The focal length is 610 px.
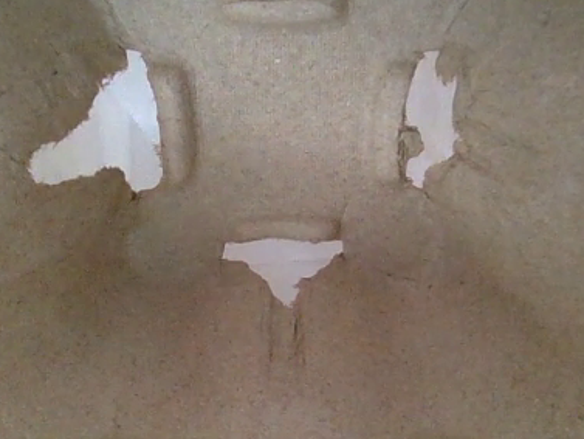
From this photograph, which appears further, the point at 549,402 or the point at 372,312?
the point at 372,312

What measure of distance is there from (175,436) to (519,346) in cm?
5.3

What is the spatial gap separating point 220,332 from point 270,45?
0.048m

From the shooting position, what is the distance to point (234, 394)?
0.090 m

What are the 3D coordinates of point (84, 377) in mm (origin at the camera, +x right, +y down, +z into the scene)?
(-31, 24, 89)

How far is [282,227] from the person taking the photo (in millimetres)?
114

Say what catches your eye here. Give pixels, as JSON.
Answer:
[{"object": "brown pulp cup carrier", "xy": [281, 297]}]

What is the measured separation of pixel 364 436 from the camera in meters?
0.085

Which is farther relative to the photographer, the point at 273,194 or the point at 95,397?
the point at 273,194

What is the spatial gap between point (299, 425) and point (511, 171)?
4.9cm

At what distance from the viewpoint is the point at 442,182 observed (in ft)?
0.347

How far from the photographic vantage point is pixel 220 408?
0.088 metres

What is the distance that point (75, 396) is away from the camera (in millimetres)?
87

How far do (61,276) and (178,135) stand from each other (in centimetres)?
3.2

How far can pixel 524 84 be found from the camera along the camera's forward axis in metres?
0.089

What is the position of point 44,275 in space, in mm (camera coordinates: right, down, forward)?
(-38, 8, 91)

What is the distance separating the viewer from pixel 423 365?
9.6cm
